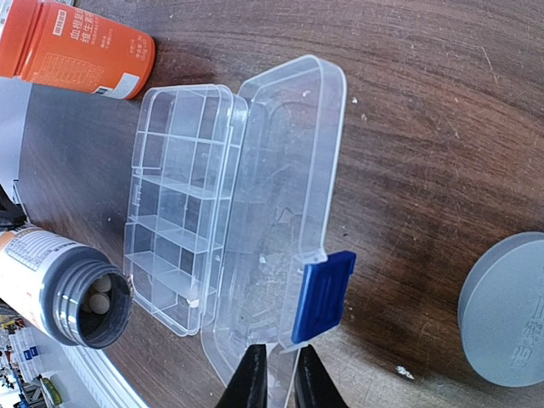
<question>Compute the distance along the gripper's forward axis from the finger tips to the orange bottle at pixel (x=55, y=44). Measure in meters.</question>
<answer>0.073m</answer>
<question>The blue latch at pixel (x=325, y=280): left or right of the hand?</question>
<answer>right</answer>
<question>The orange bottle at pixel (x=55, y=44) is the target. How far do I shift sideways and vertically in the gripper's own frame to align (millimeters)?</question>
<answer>left by 124mm / up by 123mm</answer>
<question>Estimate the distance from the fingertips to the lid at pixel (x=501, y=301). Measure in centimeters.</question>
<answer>7.5cm</answer>
